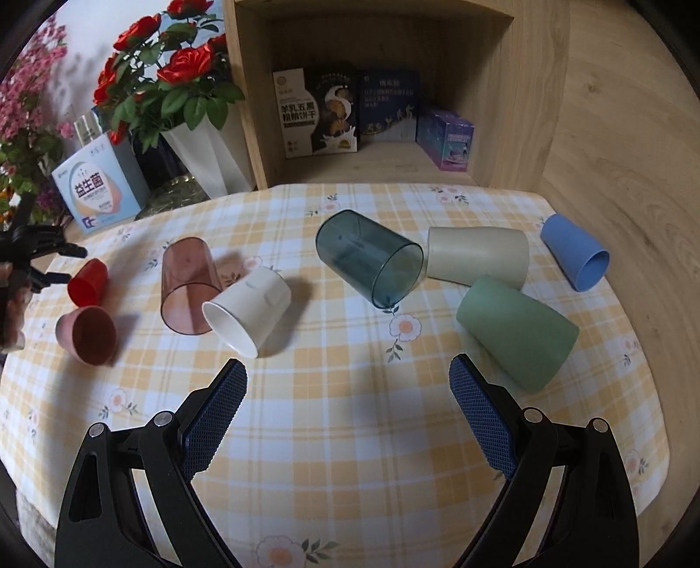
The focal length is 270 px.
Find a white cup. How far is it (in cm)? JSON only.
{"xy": [244, 314], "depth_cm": 20.1}
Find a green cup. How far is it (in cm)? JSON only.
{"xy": [530, 340], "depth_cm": 17.4}
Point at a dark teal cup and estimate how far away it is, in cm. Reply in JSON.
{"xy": [377, 261], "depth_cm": 22.3}
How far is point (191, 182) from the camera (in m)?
0.563
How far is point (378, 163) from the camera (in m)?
0.539
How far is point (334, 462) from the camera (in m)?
0.175
